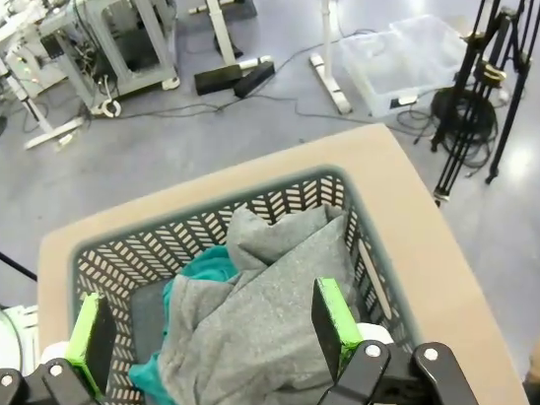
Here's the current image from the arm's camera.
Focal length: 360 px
**Answer this for the image: the spot at (371,40) closer to the camera than the spot at (519,337)?**
No.

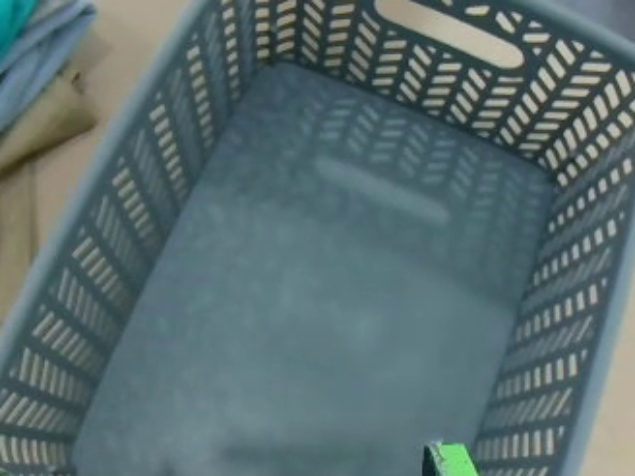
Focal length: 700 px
**Answer this for the image: the spot at (606,465) closer to the camera than the spot at (109,109)?**
Yes.

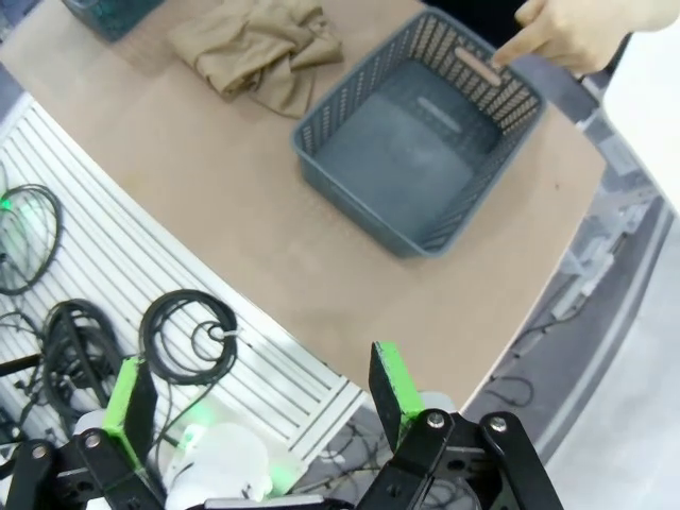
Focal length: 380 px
**Answer this for the image: the spot at (278,371) closer to the camera than the spot at (593,327)?**
Yes.

